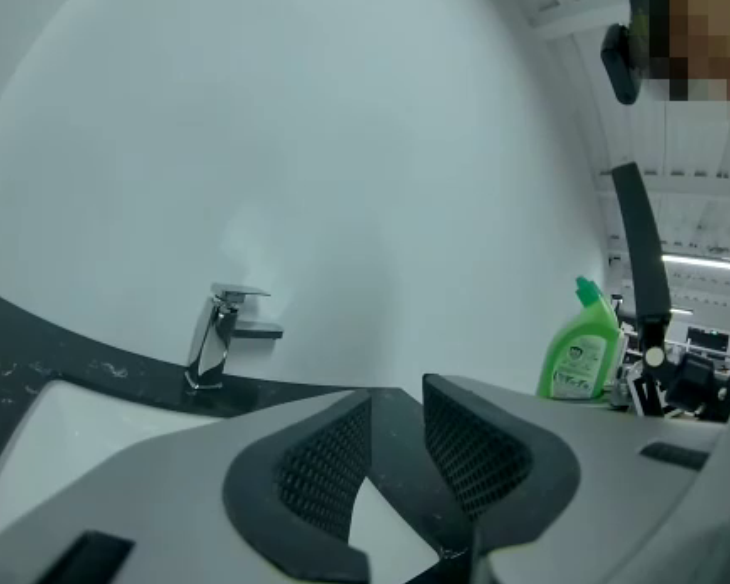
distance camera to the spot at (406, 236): 61.2 cm.
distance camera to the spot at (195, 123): 32.3 cm.
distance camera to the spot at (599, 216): 200.1 cm.
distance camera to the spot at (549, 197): 107.5 cm.
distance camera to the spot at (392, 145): 52.7 cm.
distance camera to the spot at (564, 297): 155.7 cm.
